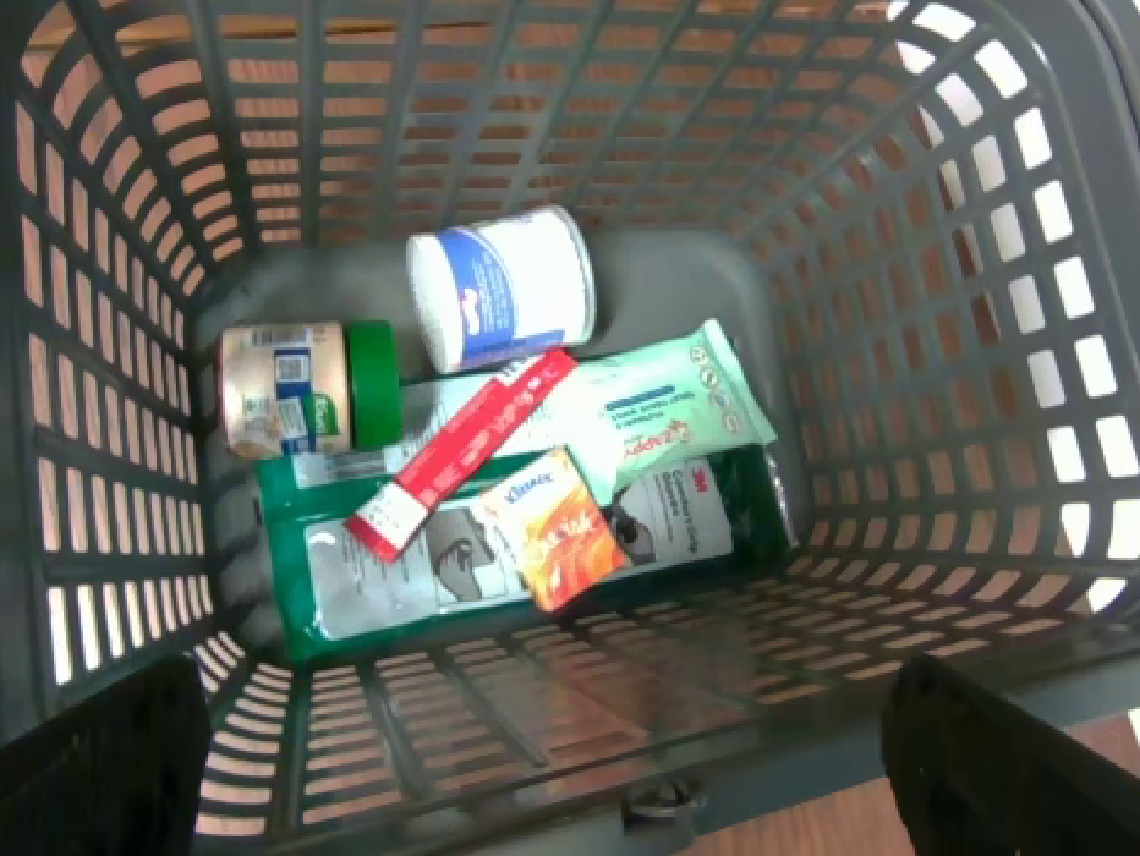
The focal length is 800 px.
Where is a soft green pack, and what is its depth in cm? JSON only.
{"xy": [661, 407], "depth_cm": 46.7}
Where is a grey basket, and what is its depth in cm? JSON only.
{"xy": [862, 160], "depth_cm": 42.9}
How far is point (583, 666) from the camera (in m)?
0.346
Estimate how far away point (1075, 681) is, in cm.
24.9
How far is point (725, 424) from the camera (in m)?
0.480
